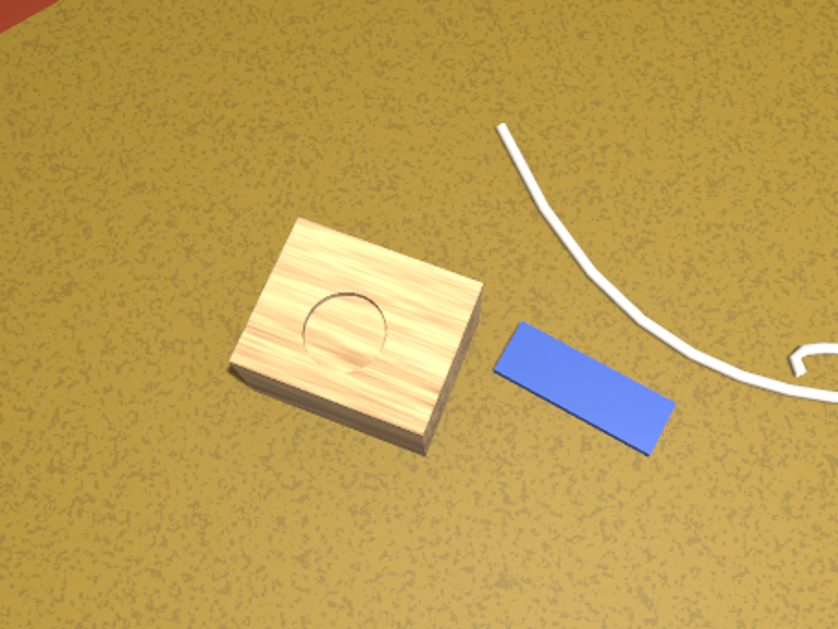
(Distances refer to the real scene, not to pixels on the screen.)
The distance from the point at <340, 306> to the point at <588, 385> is 9.7 cm.
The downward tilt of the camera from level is 71°.
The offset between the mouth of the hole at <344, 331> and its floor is 0.4 cm.
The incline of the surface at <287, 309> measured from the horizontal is 0°.
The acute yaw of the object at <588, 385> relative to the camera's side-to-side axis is 30°.
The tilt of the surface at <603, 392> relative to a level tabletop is 0°.
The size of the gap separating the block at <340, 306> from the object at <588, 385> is 1.2 cm.
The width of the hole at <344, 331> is 2.8 cm.
